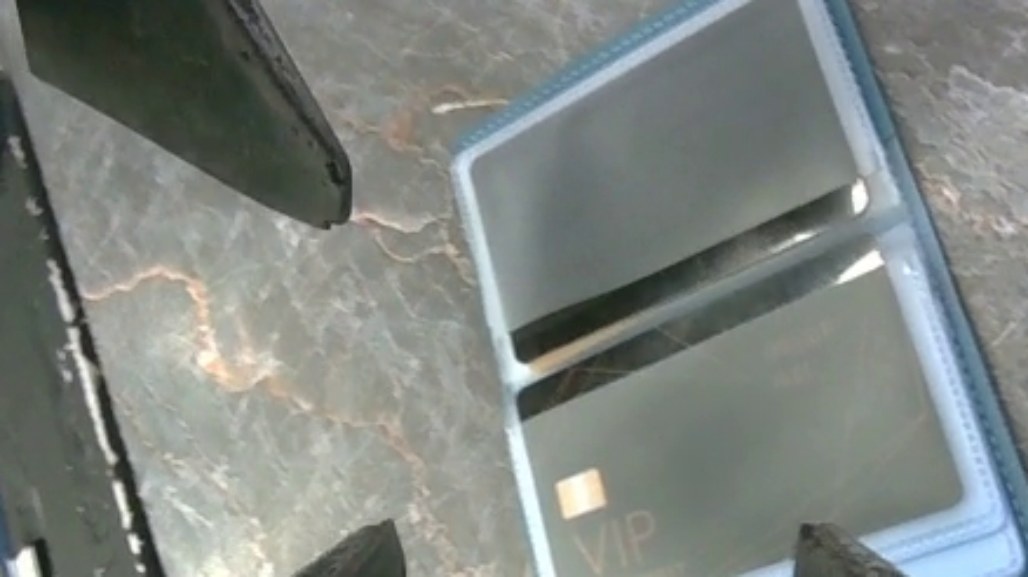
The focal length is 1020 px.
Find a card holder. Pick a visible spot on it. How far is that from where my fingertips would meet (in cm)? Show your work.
Where the fingertips would meet: at (596, 544), depth ~ 15.0 cm
Card holder: at (747, 385), depth ~ 19.9 cm
Forward = object depth - fingertip depth = 19.9 - 15.0 = 4.9 cm
Right of the fingertips ~ 2.9 cm
Down from the fingertips ~ -2.5 cm
Straight-line distance = sqrt(forward**2 + right**2 + down**2) = sqrt(4.9**2 + 2.9**2 + (-2.5)**2) = 6.2 cm
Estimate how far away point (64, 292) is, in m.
0.35
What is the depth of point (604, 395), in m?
0.21
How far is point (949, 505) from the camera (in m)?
0.18
